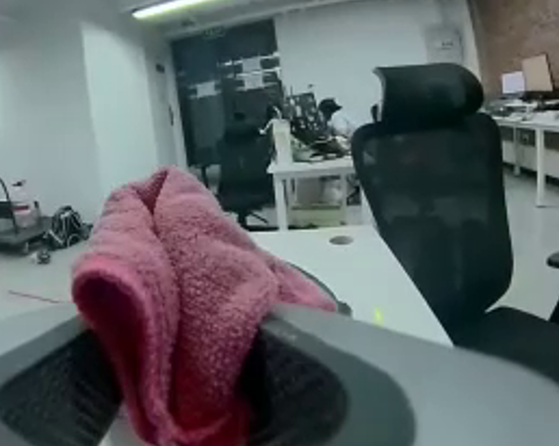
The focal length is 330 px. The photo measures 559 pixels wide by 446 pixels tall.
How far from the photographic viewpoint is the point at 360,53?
4355 millimetres

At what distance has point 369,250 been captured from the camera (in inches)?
30.05

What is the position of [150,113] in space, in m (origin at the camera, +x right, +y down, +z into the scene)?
(-1.763, -1.499, 4.137)

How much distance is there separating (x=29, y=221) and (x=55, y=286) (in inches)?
55.12

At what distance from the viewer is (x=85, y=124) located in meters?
2.892

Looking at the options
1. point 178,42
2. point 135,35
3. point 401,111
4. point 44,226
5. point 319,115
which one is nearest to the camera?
point 401,111

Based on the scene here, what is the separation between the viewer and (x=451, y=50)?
14.024ft

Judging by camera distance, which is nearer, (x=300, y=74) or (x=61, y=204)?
(x=61, y=204)

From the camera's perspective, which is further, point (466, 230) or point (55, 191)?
point (55, 191)

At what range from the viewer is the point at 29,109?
2.849 metres

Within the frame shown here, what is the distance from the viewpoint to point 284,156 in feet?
6.463

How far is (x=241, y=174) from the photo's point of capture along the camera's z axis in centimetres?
295.2

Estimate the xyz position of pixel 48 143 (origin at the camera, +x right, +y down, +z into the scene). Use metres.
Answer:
(-2.539, -0.794, 2.965)

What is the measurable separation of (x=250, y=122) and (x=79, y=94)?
6.101ft

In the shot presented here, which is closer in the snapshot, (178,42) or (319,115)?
(319,115)

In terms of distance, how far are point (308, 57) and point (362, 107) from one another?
3.453 ft

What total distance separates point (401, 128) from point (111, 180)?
10.699 feet

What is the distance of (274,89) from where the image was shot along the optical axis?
4607 mm

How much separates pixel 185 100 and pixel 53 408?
17.099 ft

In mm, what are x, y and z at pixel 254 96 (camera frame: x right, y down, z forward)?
(-311, -1855, 4644)

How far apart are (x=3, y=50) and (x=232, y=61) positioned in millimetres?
3270

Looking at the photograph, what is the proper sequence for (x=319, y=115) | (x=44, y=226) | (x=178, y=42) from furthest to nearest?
(x=178, y=42)
(x=44, y=226)
(x=319, y=115)

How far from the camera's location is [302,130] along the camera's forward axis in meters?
1.996
